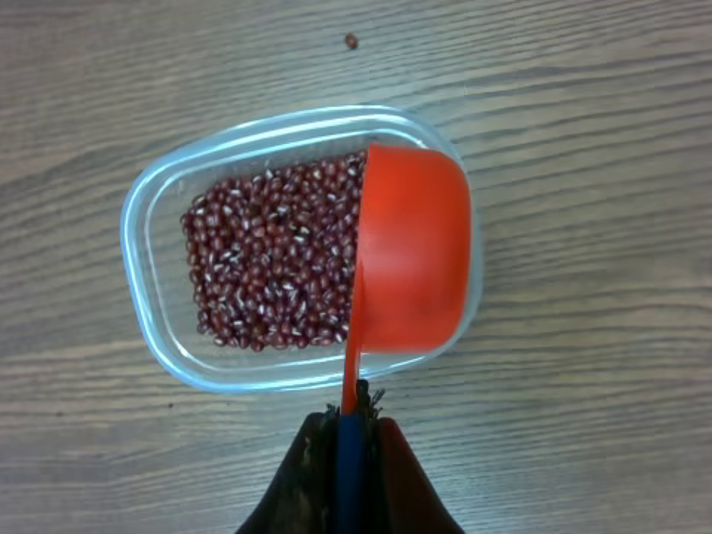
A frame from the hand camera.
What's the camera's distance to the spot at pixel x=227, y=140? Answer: 21.1 centimeters
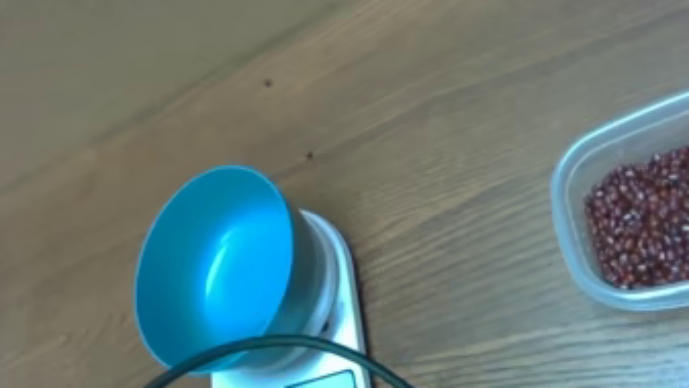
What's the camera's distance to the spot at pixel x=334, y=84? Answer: 65.6 centimeters
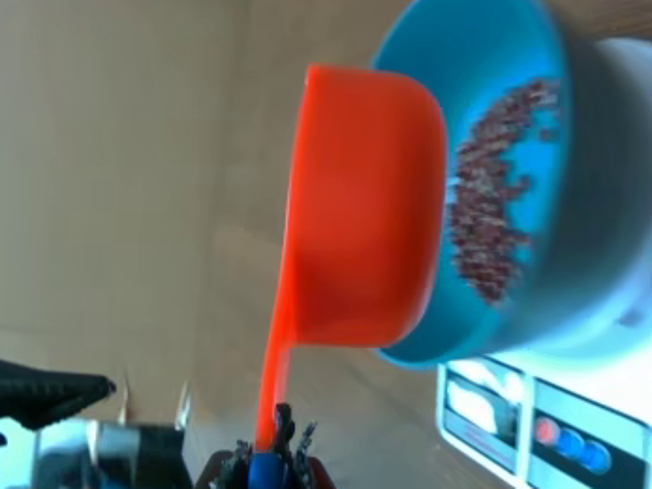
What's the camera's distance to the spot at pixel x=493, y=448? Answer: 32.6 centimeters
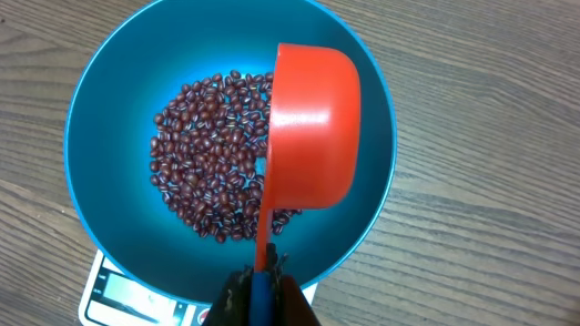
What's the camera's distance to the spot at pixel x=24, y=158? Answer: 27.7 centimeters
